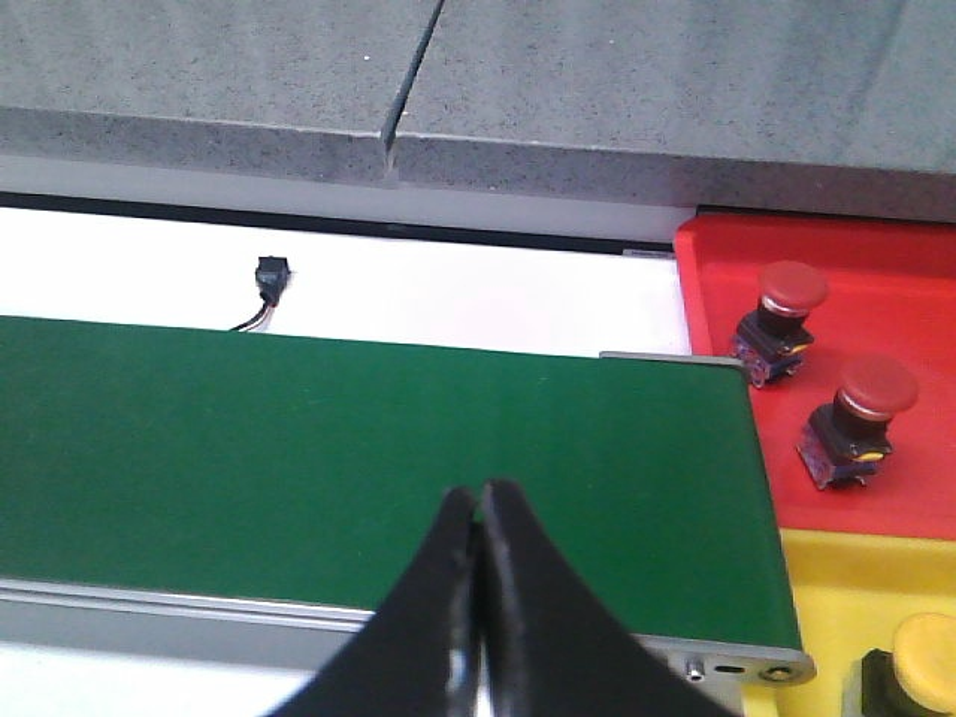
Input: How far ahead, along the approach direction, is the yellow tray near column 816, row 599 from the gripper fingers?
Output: ~0.21 m
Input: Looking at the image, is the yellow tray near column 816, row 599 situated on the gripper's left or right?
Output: right
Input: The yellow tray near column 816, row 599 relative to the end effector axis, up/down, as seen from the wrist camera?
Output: down 0.18 m
